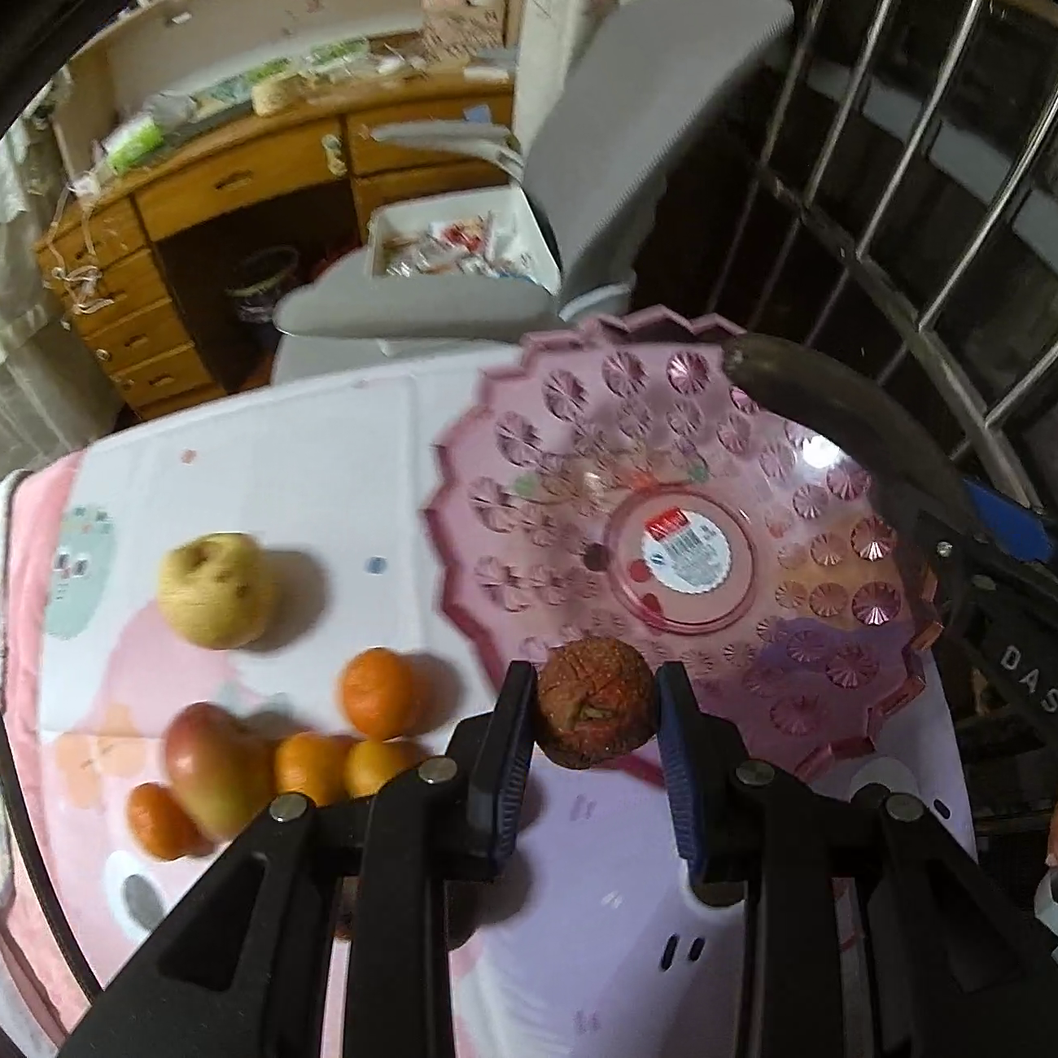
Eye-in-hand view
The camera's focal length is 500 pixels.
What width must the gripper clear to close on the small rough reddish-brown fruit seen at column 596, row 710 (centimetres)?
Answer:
Roughly 2.7 cm.
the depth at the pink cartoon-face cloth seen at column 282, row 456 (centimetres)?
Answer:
Roughly 30.1 cm.
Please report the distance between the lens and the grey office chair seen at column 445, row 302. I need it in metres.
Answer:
Roughly 0.360 m.
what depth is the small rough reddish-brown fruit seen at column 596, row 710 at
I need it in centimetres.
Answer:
Roughly 10.4 cm.
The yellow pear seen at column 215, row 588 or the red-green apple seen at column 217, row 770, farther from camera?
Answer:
The yellow pear.
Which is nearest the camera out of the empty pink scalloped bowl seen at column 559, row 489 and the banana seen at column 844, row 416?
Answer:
The banana.
